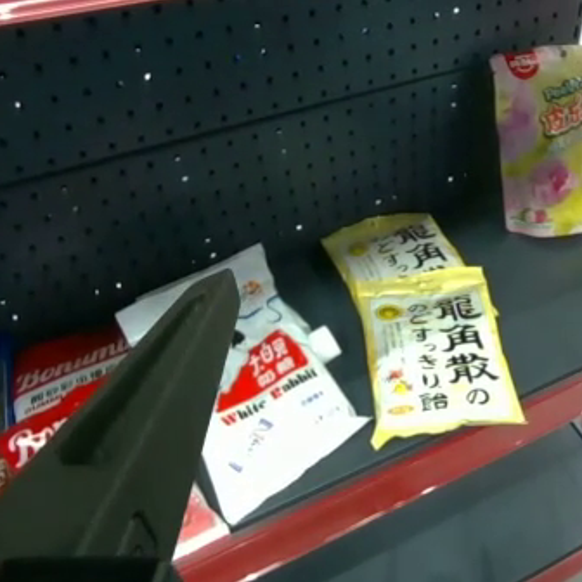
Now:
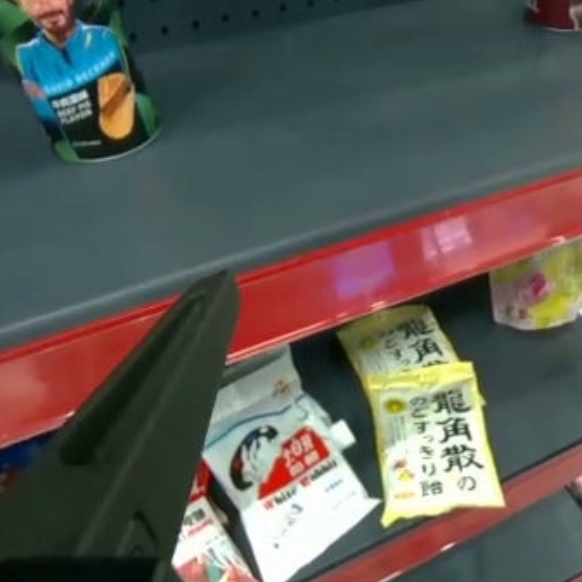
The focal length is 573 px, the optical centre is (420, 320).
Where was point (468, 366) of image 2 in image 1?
[477, 271]
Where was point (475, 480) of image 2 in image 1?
[488, 393]
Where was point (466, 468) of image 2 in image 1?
[477, 379]
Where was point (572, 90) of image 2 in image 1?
out of view
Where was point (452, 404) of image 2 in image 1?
[459, 310]
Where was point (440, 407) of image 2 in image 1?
[445, 314]
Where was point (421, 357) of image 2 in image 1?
[421, 263]
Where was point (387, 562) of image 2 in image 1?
[379, 492]
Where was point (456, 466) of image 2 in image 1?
[464, 377]
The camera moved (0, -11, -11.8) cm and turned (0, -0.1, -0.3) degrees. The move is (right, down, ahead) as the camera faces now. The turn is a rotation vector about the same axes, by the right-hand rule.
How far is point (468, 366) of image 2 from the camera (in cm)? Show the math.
Match in image 1: (477, 271)
Lens distortion: small
Without the rotation = (477, 271) rotated by (0, 0.1, 0.3) degrees = (478, 271)
Disparity in y = 271 − 366 = -95 px
Pixels from centre = 271 − 320 = -49 px
Depth = (focal length × move down − pixels from centre × move ahead) / disparity = (573 × (-11) − (-49) × (-11.8)) / (-95) = (-6303 − 578.2) / (-95) = -6881.2 / (-95) = 72.4 cm
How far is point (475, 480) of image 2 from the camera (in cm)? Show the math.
Match in image 1: (488, 393)
Lens distortion: small
Without the rotation = (488, 393) rotated by (0, 0.1, 0.3) degrees = (489, 393)
Disparity in y = 393 − 480 = -87 px
Pixels from centre = 393 − 320 = 73 px
Depth = (focal length × move down − pixels from centre × move ahead) / disparity = (573 × (-11) − 73 × (-11.8)) / (-87) = (-6303 − (-861.4)) / (-87) = -5441.6 / (-87) = 62.5 cm
